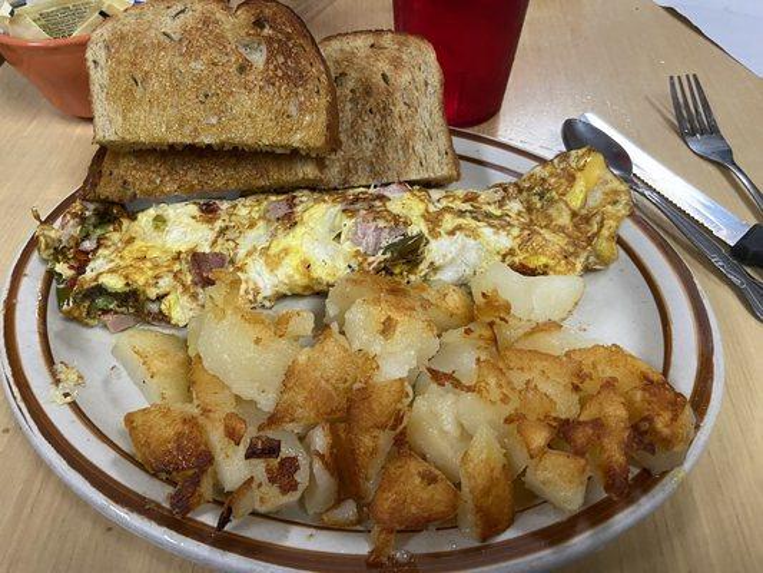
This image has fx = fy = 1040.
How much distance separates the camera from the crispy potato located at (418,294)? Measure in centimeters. 34.9 cm
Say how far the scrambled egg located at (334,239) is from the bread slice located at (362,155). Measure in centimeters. 6.5 cm
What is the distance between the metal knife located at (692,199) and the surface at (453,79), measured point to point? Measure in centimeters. 12.8 cm
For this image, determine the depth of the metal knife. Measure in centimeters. 44.3 cm
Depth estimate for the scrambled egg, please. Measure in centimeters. 37.5 cm
